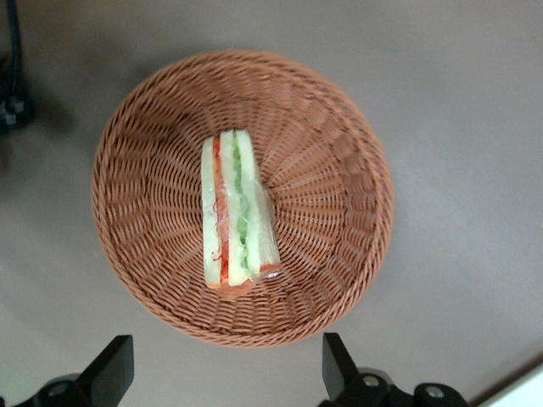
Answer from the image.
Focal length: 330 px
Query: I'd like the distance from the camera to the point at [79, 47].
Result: 34.2 centimetres
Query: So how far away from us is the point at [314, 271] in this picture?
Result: 36.4 centimetres
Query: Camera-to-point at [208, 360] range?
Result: 42.5 centimetres
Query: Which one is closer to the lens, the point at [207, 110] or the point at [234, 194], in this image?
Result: The point at [234, 194]
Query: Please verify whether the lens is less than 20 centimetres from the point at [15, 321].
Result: No
